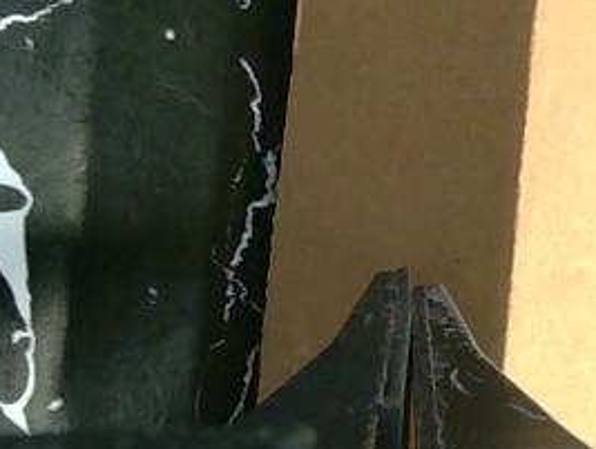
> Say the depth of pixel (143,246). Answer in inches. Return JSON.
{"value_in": 6.7}
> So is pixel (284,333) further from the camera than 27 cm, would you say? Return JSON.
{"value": false}
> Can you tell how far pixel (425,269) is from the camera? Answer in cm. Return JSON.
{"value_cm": 15.4}
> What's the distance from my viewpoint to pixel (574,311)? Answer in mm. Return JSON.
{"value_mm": 154}
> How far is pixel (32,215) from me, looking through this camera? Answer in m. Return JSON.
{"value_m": 0.155}
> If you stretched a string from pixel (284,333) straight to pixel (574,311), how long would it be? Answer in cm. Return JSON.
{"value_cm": 5.8}
